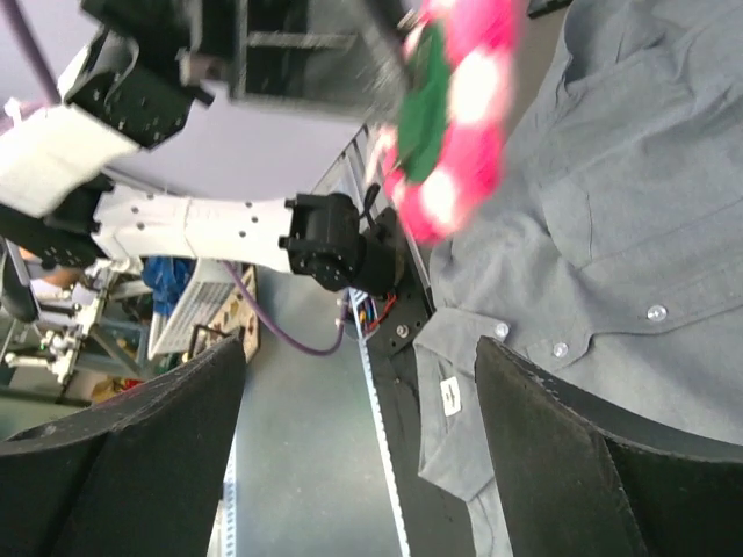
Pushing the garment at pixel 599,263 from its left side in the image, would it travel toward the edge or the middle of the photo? The edge
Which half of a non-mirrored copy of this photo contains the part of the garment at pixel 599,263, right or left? Right
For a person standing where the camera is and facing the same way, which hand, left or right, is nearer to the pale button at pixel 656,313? Right
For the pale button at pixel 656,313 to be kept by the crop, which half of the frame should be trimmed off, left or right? Left
